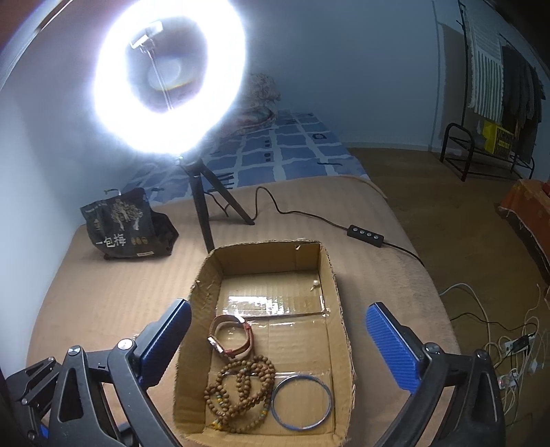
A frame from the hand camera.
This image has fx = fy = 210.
- Tell me if the inline switch near (365,236) is beyond 80 centimeters from the camera.
Options: Yes | No
- No
- how far is it point (140,114) to point (276,308)
Options: 63.3 centimeters | 21.9 centimeters | 37.2 centimeters | 12.9 centimeters
- 37.2 centimeters
- Depth reading at point (329,74)?
Options: 160.5 centimeters | 58.2 centimeters | 81.7 centimeters | 114.5 centimeters
- 114.5 centimeters
- Which is closer: point (294,107), point (109,247)?
Options: point (109,247) | point (294,107)
- point (109,247)
- the depth at point (264,113)?
Options: 154.6 centimeters | 56.6 centimeters | 255.6 centimeters | 93.5 centimeters
- 93.5 centimeters
- Give me the direct distance from the inline switch near (365,236) to point (109,247).
Options: 55.9 centimeters | 19.6 centimeters | 33.1 centimeters
- 55.9 centimeters
- Which one's nearer, point (140,114) or point (434,151)?
Options: point (434,151) | point (140,114)
- point (140,114)
- Need depth of point (276,308) from the camera.
Options: 45.9 centimeters | 28.8 centimeters
- 28.8 centimeters
